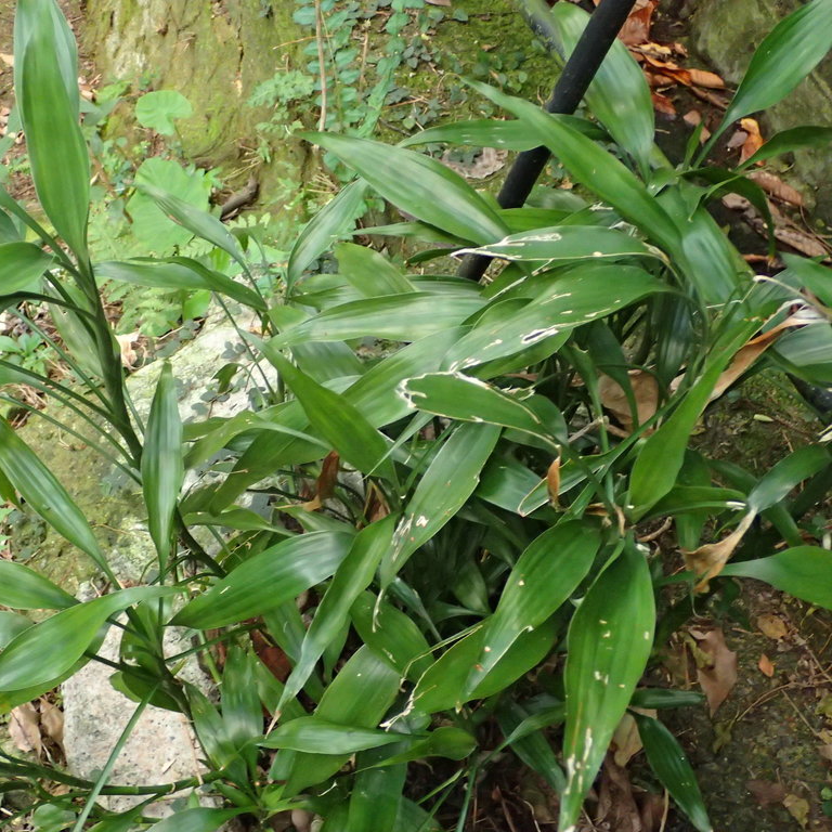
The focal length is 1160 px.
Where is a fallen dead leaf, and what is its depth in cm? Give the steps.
Location: (714, 665)
Edges: (707, 628), (719, 706)
Size in pixels = sqrt((719 - 707)**2 + (706 - 628)**2) = 79 px
Real size ~ 7.7 cm
Depth = focal length * real size / size in pixels = 1160 * 7.7 / 79 = 113.1 cm
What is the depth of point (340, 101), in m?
1.556
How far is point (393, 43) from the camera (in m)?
1.588
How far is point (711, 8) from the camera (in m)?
1.576
